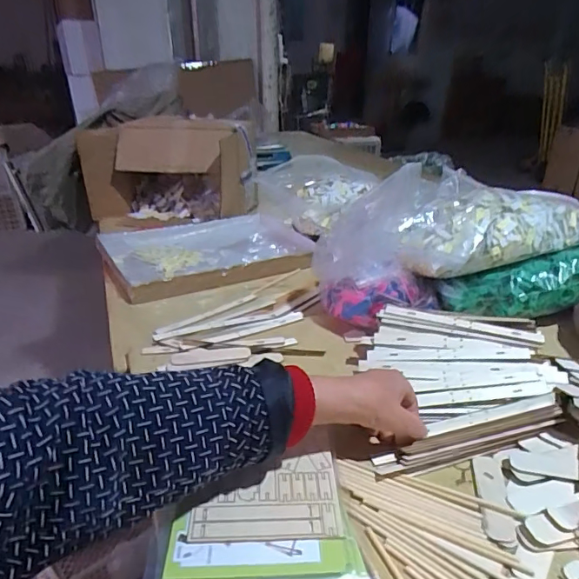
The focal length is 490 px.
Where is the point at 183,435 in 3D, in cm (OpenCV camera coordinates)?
(-7.9, 11.0, 35.7)

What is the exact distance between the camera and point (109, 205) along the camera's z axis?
4.204ft

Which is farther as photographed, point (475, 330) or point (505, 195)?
point (505, 195)

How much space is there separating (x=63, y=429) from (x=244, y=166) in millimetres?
957

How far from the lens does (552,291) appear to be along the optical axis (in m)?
0.705

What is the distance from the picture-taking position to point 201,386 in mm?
382

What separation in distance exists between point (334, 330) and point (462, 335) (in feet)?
0.636

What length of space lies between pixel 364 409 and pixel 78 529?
0.249 meters

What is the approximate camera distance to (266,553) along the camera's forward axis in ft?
1.217

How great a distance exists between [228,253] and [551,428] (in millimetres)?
721

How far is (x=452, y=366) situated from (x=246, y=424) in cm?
30.9

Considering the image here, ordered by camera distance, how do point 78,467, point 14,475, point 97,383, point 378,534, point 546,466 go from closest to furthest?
point 14,475 < point 78,467 < point 97,383 < point 378,534 < point 546,466

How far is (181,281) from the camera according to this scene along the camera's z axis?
0.878 metres

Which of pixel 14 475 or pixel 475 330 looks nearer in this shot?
pixel 14 475

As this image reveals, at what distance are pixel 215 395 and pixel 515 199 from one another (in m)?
0.569

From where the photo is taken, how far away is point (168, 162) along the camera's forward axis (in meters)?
1.224

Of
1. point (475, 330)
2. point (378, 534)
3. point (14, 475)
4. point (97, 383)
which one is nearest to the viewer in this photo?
point (14, 475)

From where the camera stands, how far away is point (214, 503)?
1.349 ft

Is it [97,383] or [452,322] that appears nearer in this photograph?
[97,383]

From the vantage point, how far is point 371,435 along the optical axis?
52.4 cm

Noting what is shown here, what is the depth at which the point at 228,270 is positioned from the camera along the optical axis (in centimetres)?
89.5

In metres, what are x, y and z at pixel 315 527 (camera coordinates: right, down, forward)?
(0.022, 0.201, 0.392)

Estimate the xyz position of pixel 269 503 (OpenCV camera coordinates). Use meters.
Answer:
(-0.018, 0.190, 0.415)
